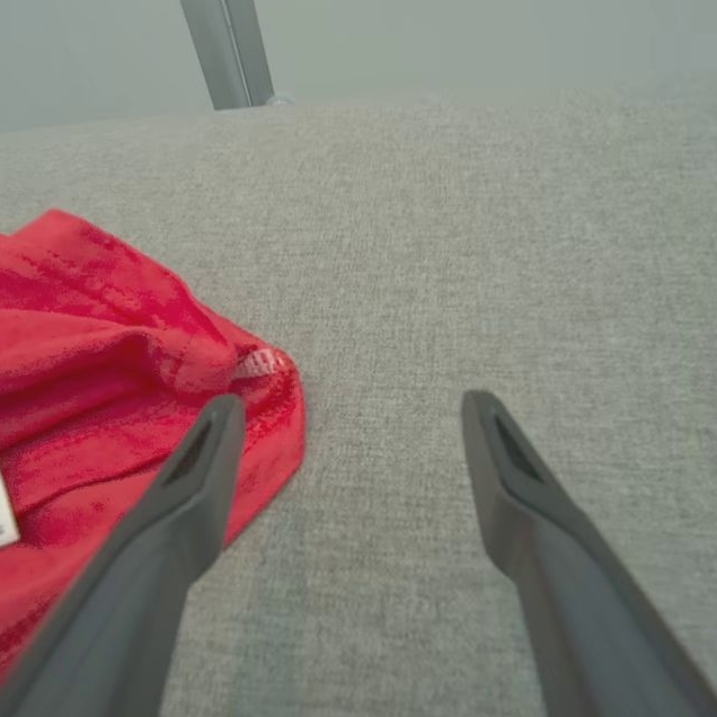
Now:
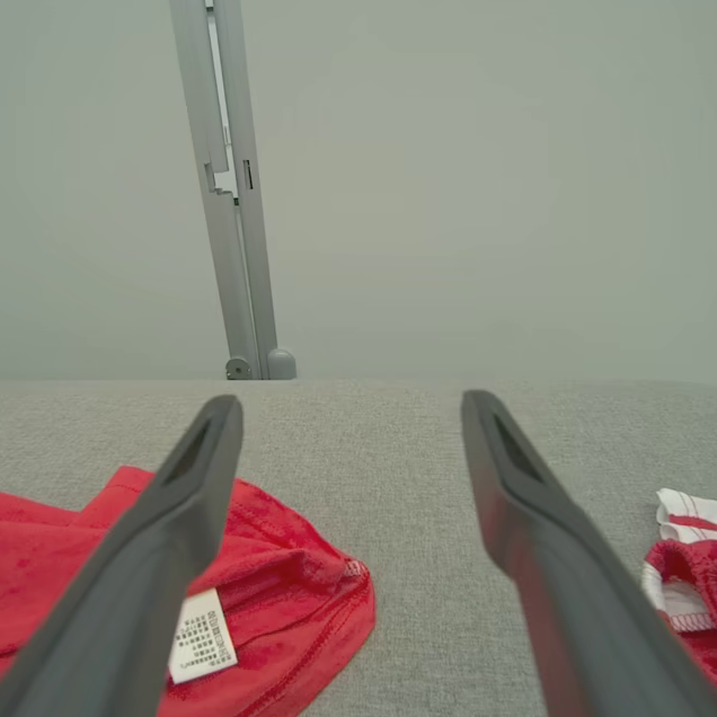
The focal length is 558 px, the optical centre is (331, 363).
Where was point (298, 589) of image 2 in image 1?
[166, 401]
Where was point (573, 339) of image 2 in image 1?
[682, 50]
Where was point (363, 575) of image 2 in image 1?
[281, 375]
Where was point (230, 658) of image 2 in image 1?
[2, 533]
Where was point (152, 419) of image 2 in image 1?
[40, 165]
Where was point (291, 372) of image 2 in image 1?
hidden
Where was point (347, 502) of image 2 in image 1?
[293, 257]
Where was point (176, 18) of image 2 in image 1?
out of view
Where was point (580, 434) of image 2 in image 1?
[710, 135]
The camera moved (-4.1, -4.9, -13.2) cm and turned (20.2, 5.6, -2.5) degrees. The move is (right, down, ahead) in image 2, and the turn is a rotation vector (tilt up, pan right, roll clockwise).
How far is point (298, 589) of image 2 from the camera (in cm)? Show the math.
In image 1: (166, 401)
Lens distortion: small
With the camera's turn undone = (166, 401) rotated by (-20.2, -5.6, 2.5) degrees = (79, 608)
Parallax in x = 79 − 298 = -219 px
Pixels from centre = 79 − 331 = -252 px
Depth = (focal length × move right − pixels from centre × move ahead) ÷ parallax = (558 × (-4.1) − (-252) × (-13.2)) ÷ (-219) = (-2287.8 − 3326.4) ÷ (-219) = -5614.2 ÷ (-219) = 25.6 cm
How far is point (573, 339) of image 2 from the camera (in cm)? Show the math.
In image 1: (682, 50)
Lens distortion: too large to triangulate
Depth ≈ 73.9 cm
